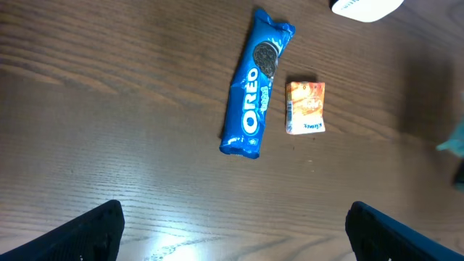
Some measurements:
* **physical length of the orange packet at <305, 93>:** 7.2 centimeters
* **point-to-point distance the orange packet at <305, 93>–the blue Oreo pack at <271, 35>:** 9.1 centimeters
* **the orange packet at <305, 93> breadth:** 5.1 centimeters
